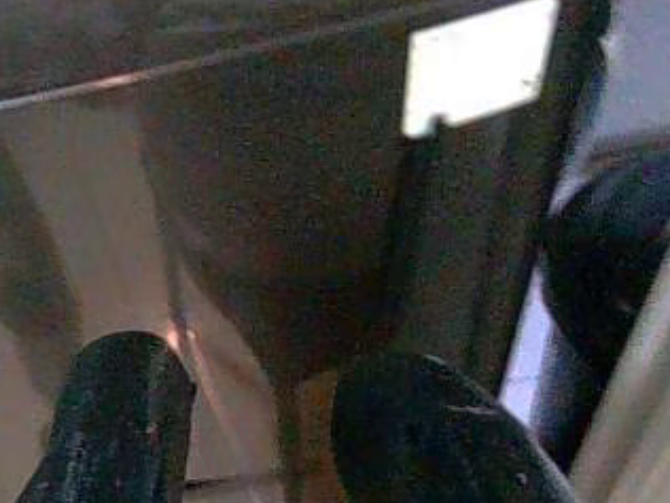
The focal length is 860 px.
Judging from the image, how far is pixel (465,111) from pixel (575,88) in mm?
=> Approximately 62 mm
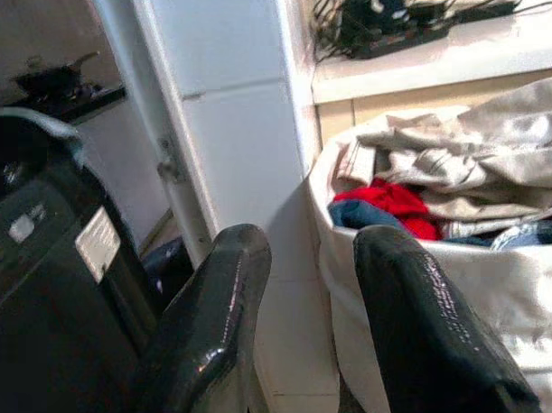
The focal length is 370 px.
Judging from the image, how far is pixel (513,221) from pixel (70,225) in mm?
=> Approximately 442 mm
